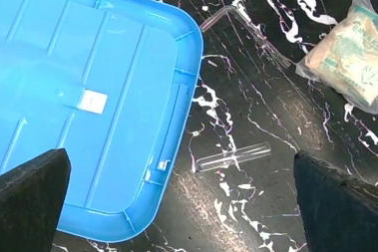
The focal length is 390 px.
fingertip plane to the wad at x=357, y=54 ... 22.0 centimetres
gripper advance to level with the loose tube at x=232, y=158 ... 13.0 centimetres
sideways alignment to the loose tube at x=232, y=158 ... right by 4.9 centimetres
